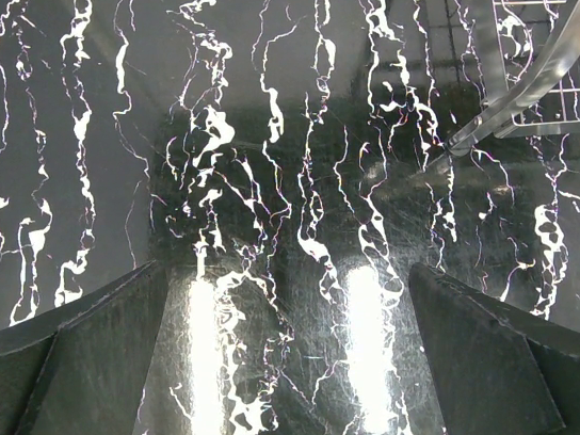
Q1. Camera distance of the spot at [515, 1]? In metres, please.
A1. Approximately 0.406 metres

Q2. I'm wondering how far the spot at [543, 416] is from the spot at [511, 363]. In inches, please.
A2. Approximately 0.5 inches

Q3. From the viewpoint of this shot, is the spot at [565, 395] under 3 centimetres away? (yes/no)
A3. No

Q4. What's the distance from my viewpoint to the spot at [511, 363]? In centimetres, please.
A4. Approximately 8.3 centimetres

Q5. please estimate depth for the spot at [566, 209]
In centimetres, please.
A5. Approximately 37.9 centimetres

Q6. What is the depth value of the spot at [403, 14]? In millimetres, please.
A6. Approximately 403 millimetres

